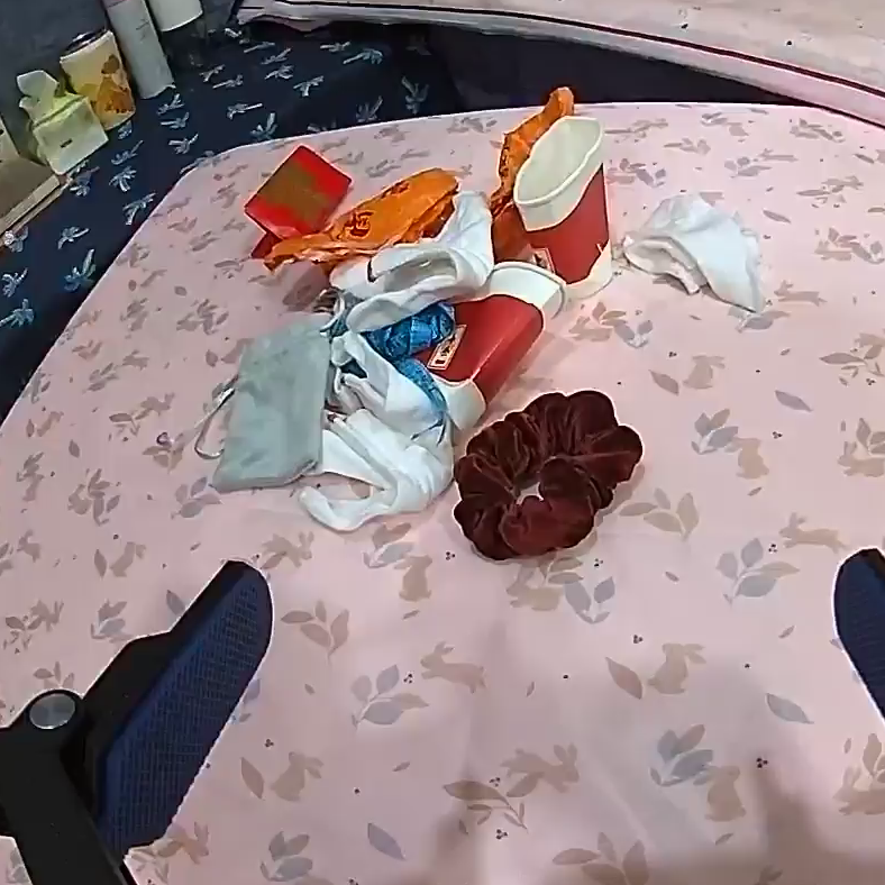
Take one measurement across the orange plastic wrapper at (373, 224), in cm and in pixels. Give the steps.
Real span ≈ 12.7 cm
Opposite edges: (268, 266), (455, 192)
Span in the image = √((455 − 268)² + (266 − 192)²) = 201 px
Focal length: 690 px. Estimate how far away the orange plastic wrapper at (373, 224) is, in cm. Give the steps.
Distance = focal length × real span ÷ span in the image = 690 × 12.7 ÷ 201 = 43.6 cm
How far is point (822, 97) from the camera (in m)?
0.530
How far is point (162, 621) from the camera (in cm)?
29.3
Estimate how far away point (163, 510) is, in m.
0.340
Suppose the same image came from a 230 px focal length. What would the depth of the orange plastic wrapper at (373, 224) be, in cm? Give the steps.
Distance = focal length × real span ÷ span in the image = 230 × 12.7 ÷ 201 = 14.5 cm
